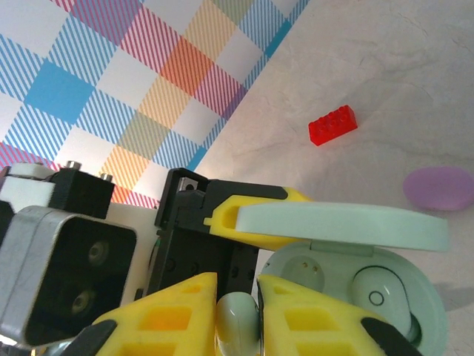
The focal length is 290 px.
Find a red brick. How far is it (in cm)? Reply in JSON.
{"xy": [332, 124], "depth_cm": 40.4}
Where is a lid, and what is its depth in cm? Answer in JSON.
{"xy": [333, 226], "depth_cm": 7.2}
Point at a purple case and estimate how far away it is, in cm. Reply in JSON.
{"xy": [438, 186], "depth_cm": 28.1}
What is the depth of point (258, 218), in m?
0.09
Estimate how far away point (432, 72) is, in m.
0.35
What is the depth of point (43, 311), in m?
0.09
